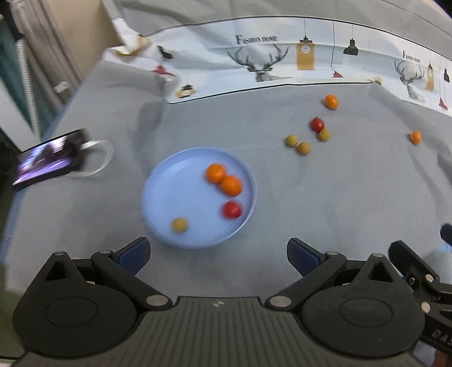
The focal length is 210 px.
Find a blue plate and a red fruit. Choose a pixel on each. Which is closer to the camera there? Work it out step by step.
Blue plate: pixel (169, 181), depth: about 38.7 cm
Red fruit: pixel (232, 209), depth: about 33.3 cm
Depths: 33.3 < 38.7
Closer to the camera: red fruit
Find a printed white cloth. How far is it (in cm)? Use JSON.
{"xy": [282, 59], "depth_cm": 54.3}
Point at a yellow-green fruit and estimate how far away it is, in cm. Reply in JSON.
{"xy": [179, 224], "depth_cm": 32.9}
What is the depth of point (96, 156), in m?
0.273
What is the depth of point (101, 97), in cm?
32.8
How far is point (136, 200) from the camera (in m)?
0.337
